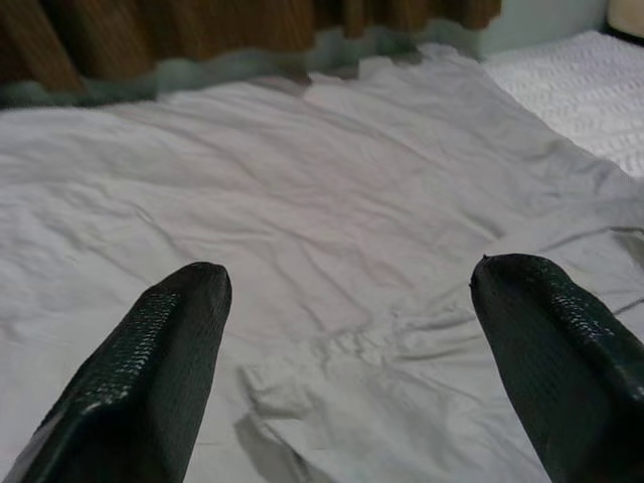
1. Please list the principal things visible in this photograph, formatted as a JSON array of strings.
["two dark gripper fingers", "wrinkled pale grey sheet", "brown curtain", "pale wall", "white textured fabric"]
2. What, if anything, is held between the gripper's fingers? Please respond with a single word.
Nothing
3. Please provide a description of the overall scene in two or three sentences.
A wrinkled, pale grey sheet covers most of the view, with two dark, textured gripper fingers extending inward from the lower corners. The lower edge of a brown curtain hangs before a pale wall at the top, and a white textured fabric is visible at the upper right. The lighting is rather dim, and the image is somewhat soft.
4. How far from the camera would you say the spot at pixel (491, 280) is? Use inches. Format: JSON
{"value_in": 3.6}
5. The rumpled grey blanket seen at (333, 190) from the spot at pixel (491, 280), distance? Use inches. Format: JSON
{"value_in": 21.2}
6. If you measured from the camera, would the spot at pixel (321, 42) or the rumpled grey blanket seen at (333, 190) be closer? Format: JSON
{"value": "rumpled grey blanket seen at (333, 190)"}
